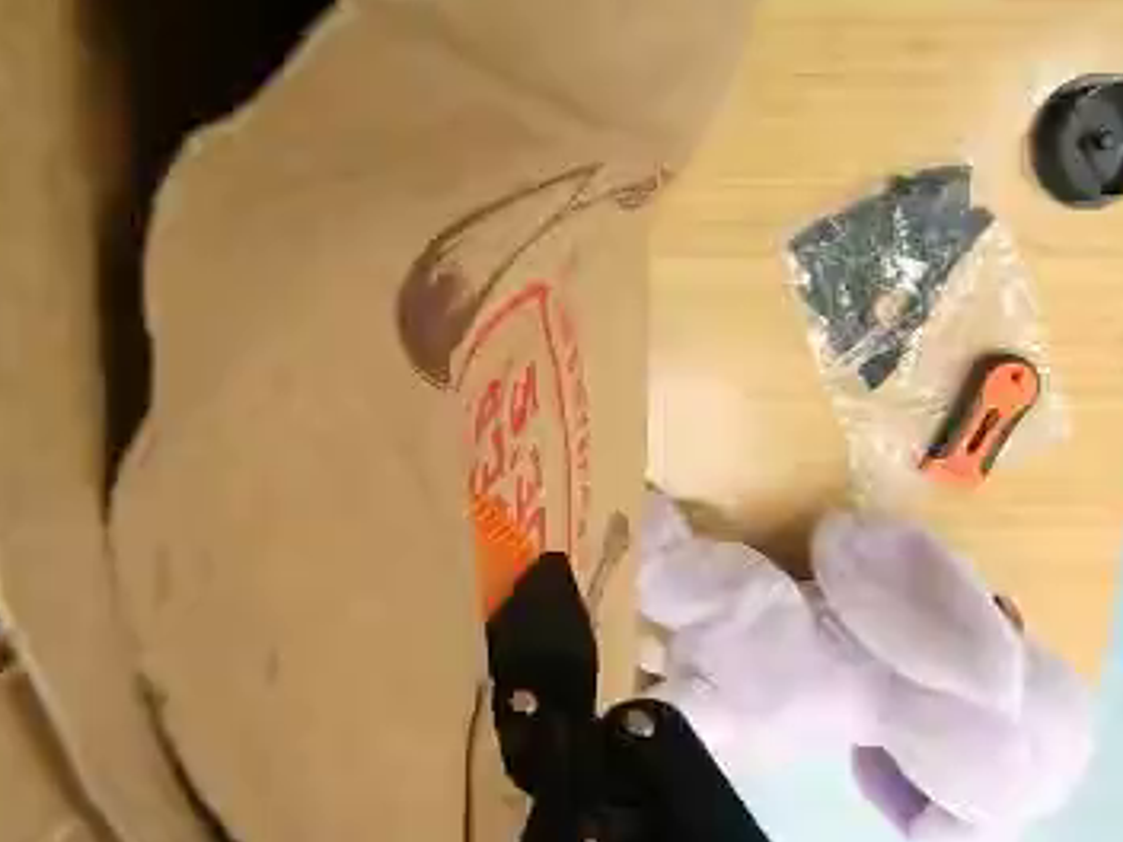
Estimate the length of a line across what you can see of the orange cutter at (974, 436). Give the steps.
True span ≈ 10.3 cm
Edges: (948, 484), (1019, 359)
Span in pixels = √((1019 − 948)² + (484 − 359)²) = 144 px
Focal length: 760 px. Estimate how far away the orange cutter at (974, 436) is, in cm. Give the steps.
Distance = focal length × true span ÷ span in pixels = 760 × 10.3 ÷ 144 = 54.4 cm
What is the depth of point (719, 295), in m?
0.56
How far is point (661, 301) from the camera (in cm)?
55.9
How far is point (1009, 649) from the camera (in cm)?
42.7
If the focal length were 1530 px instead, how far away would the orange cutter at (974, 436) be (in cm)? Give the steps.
Distance = focal length × true span ÷ span in pixels = 1530 × 10.3 ÷ 144 = 109.4 cm
